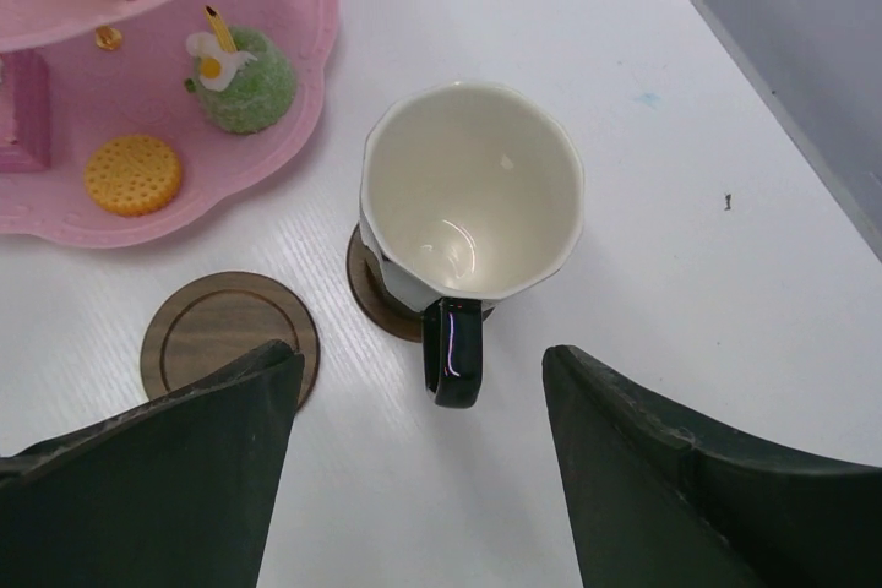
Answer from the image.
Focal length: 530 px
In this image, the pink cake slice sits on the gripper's left.
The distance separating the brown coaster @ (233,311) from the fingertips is 163 mm.
